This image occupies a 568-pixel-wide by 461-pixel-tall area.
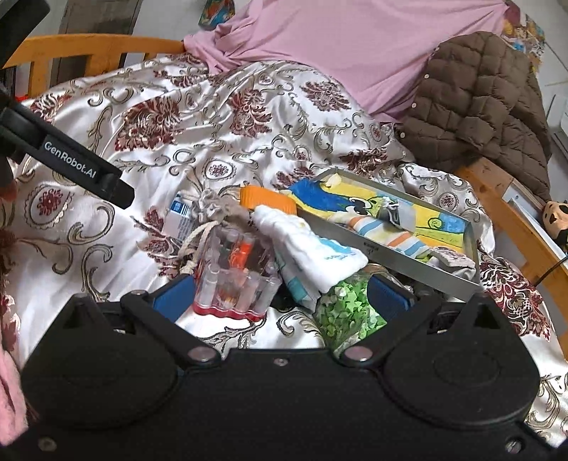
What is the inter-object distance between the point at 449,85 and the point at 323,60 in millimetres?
565

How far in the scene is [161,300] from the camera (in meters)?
0.091

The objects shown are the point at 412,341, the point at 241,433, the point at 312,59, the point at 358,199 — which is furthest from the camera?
the point at 312,59

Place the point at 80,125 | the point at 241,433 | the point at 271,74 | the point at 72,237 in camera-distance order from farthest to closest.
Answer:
the point at 271,74 > the point at 80,125 > the point at 72,237 > the point at 241,433

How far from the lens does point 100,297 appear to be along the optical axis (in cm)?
19.4

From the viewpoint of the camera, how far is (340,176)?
60.1 cm

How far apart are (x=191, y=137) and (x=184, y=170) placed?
125 millimetres

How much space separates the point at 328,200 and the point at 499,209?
0.446 m

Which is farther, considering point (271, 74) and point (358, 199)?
point (271, 74)

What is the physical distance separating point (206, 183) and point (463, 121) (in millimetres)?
812

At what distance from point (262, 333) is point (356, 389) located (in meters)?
0.214

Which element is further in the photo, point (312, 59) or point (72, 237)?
point (312, 59)

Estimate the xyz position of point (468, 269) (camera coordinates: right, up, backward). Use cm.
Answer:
(26.4, -7.1, -30.4)

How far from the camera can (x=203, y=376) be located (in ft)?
0.164

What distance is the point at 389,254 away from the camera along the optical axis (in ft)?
1.080

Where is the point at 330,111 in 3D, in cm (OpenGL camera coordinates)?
(14.2, 31.9, -72.7)

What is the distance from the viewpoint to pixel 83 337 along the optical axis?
0.051 meters

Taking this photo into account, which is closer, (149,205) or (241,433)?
(241,433)

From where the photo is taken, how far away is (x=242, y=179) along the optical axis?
1.594 ft

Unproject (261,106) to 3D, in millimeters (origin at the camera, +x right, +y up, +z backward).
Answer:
(-56, 309, -677)

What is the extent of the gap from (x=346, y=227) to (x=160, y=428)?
0.365 m

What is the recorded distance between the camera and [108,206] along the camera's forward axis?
0.287 m

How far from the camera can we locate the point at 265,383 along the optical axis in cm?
4.9
